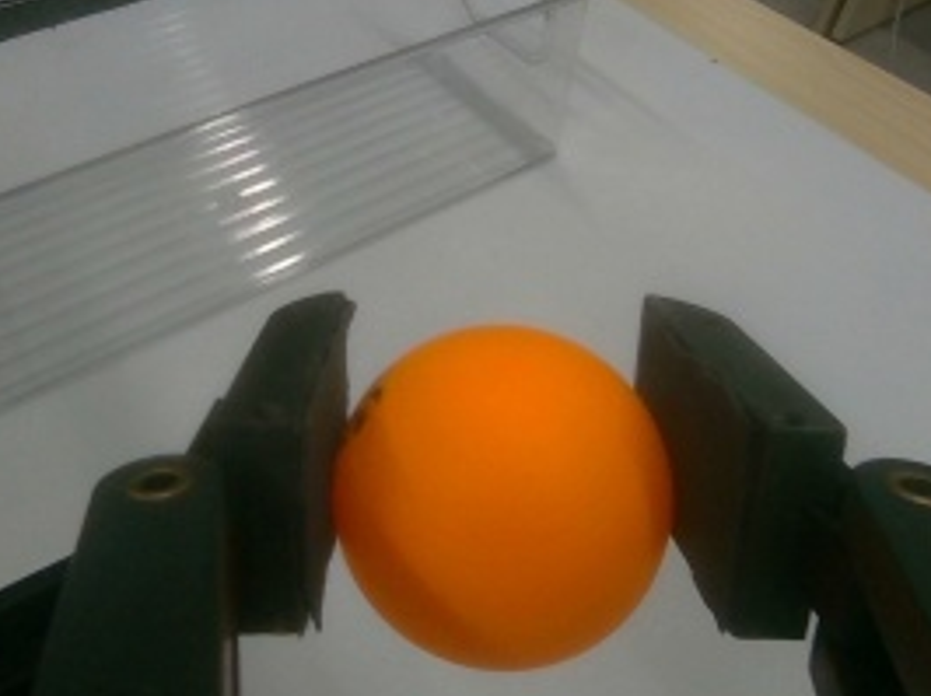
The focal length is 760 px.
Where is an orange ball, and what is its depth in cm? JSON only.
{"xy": [502, 466], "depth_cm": 7.9}
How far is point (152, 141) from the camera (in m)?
0.197
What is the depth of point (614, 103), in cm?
33.1
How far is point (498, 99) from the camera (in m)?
0.264
